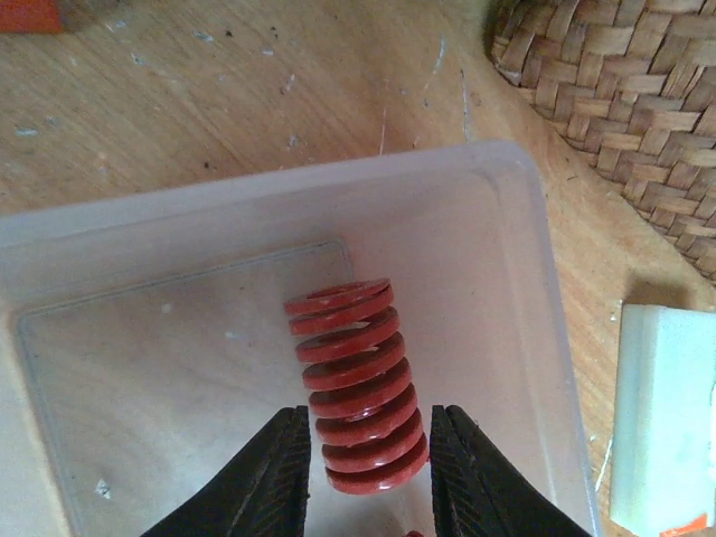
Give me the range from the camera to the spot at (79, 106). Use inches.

4.3

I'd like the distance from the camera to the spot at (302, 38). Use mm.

134

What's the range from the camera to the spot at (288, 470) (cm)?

7.8

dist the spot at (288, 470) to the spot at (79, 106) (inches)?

4.0

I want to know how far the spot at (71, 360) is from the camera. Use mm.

107

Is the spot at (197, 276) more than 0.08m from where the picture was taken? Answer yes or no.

Yes

